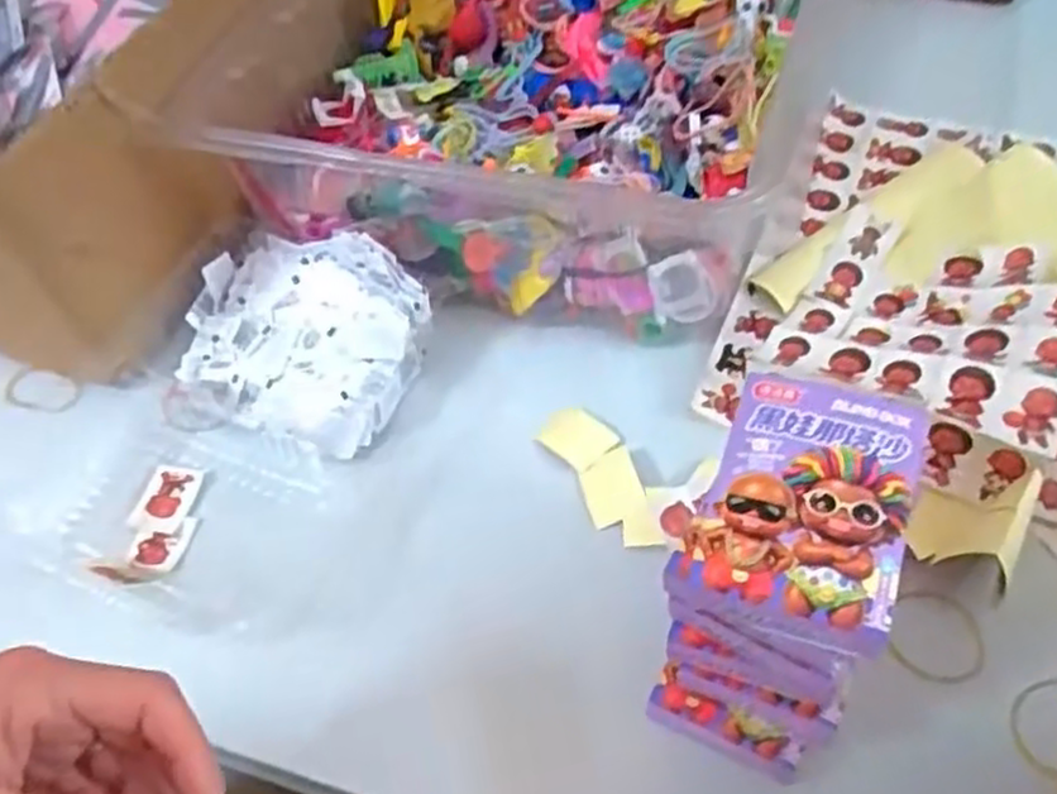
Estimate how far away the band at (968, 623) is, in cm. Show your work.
Edge pixels: (888, 646), (984, 645)
Real size ≈ 4.4 cm
Size in pixels = √((984 - 888)² + (646 - 645)²) = 96 px
Focal length ≈ 910 px
Distance = focal length · real size / size in pixels = 910 · 4.4 / 96 = 41.7 cm
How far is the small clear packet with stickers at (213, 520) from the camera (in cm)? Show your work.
Edge pixels: (27, 559), (323, 464)
Real size ≈ 16.7 cm
Size in pixels = √((323 - 27)² + (559 - 464)²) = 311 px
Distance = focal length · real size / size in pixels = 910 · 16.7 / 311 = 48.9 cm
